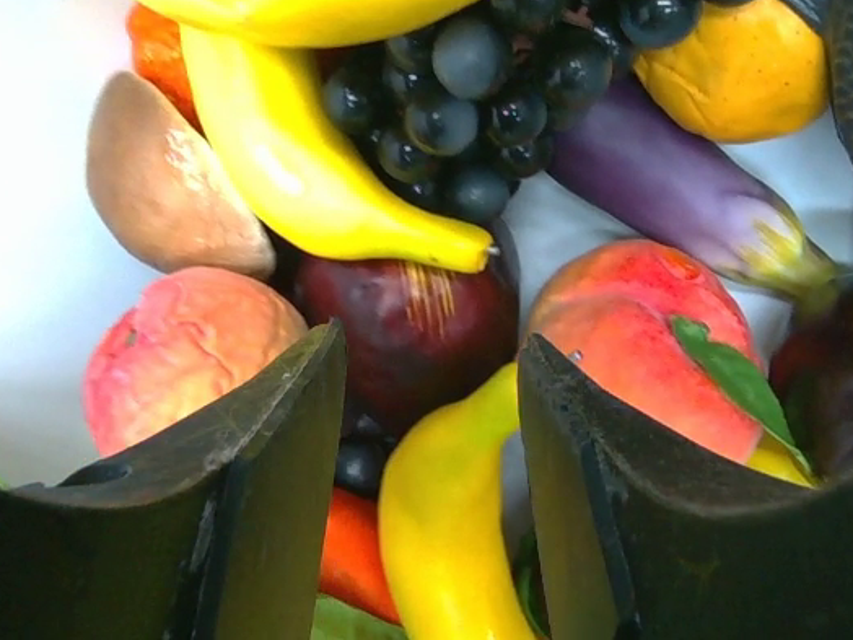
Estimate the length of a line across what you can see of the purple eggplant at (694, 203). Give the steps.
True size ≈ 2.9 cm
Opposite edges: (664, 242), (730, 160)
Size in the image = sqrt((730 - 664)^2 + (242 - 160)^2) = 105 px
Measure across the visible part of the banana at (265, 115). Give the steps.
True size ≈ 8.3 cm
Opposite edges: (181, 30), (406, 259)
Size in the image = sqrt((406 - 181)^2 + (259 - 30)^2) = 321 px
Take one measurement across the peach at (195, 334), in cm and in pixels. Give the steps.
True size ≈ 5.6 cm
Opposite edges: (83, 398), (273, 290)
Size in the image = sqrt((273 - 83)^2 + (398 - 290)^2) = 219 px
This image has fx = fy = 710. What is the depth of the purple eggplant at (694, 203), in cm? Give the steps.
Distance = focal length * true size / size in the image = 710 * 2.9 / 105 = 19.6 cm
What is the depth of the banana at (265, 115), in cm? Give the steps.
Distance = focal length * true size / size in the image = 710 * 8.3 / 321 = 18.4 cm
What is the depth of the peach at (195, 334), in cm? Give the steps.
Distance = focal length * true size / size in the image = 710 * 5.6 / 219 = 18.2 cm
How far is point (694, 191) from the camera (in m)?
0.196
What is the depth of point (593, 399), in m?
0.102
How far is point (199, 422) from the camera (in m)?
0.094
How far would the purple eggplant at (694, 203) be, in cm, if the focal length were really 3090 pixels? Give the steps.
Distance = focal length * true size / size in the image = 3090 * 2.9 / 105 = 85.3 cm
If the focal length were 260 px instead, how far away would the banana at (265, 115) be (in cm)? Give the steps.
Distance = focal length * true size / size in the image = 260 * 8.3 / 321 = 6.7 cm
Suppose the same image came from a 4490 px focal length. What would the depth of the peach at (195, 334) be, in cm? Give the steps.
Distance = focal length * true size / size in the image = 4490 * 5.6 / 219 = 114.8 cm
